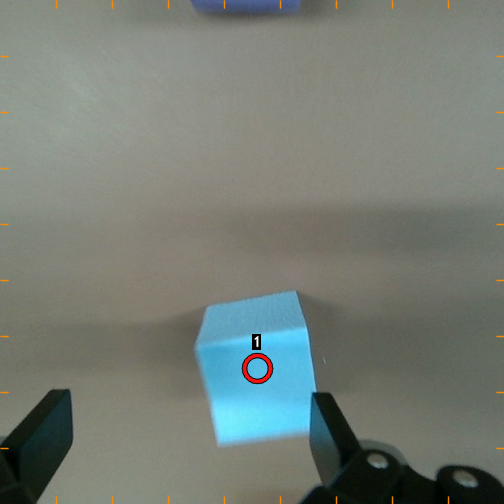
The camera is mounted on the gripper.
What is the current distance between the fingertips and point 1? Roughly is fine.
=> About 5 cm.
